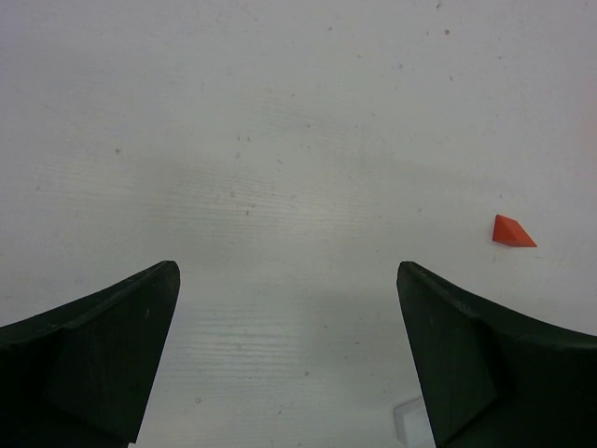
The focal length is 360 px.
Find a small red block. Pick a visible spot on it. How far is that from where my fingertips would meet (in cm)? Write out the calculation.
Where the fingertips would meet: at (284, 287), depth: about 14.8 cm
Small red block: at (508, 232), depth: about 36.2 cm
Ahead = object depth - fingertip depth = 36.2 - 14.8 = 21.4 cm
Right of the fingertips: about 21.3 cm
Down from the fingertips: about -1.8 cm
Total distance = sqrt(ahead^2 + right^2 + down^2) = sqrt(21.4^2 + 21.3^2 + (-1.8)^2) = 30.2 cm
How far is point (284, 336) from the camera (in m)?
0.293
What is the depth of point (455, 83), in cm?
36.5
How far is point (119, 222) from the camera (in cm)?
25.7
